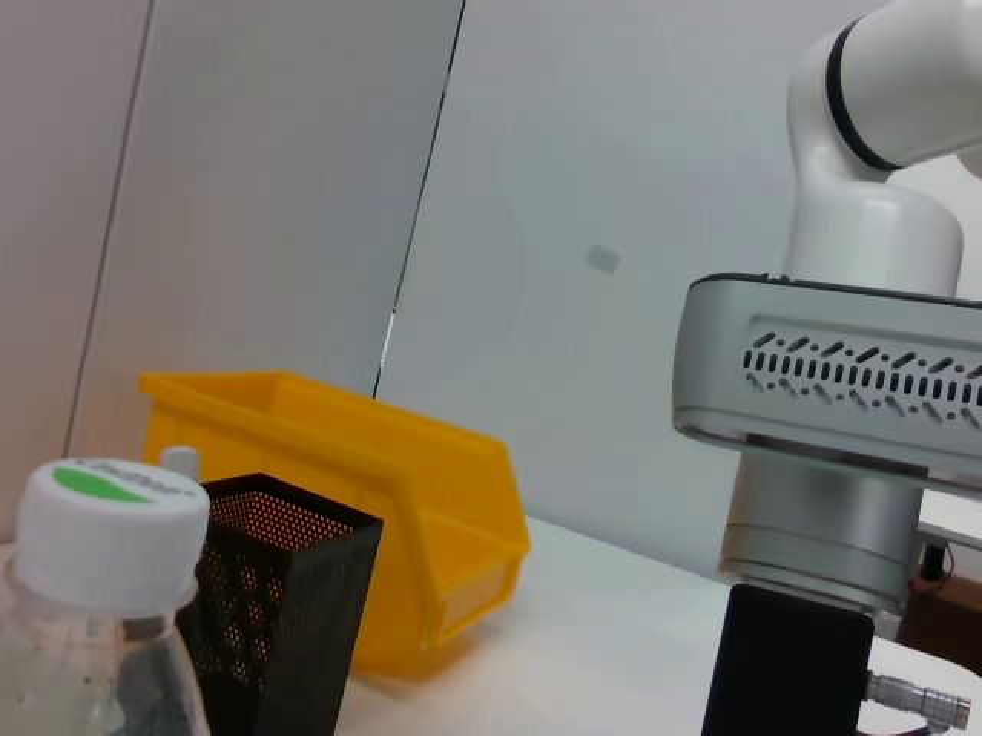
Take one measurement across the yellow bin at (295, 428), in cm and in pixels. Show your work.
Physical size ~ 22.7 cm
Opposite edges: (245, 375), (489, 613)
Apparent size = sqrt((489 - 245)**2 + (613 - 375)**2) = 341 px
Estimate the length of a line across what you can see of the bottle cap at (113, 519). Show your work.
Physical size ~ 2.9 cm
Opposite edges: (93, 610), (126, 462)
Apparent size = sqrt((126 - 93)**2 + (610 - 462)**2) = 152 px
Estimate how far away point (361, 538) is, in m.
0.401
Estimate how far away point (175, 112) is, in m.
0.592
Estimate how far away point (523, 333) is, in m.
0.909
